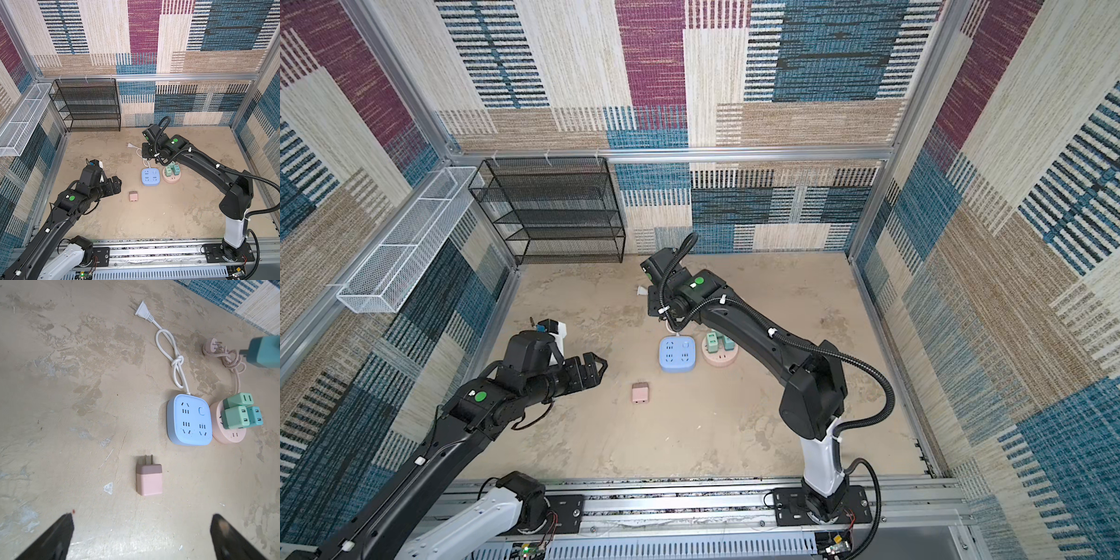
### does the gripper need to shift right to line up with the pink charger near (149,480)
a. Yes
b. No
a

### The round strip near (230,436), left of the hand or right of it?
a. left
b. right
b

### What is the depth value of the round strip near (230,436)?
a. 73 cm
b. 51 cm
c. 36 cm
c

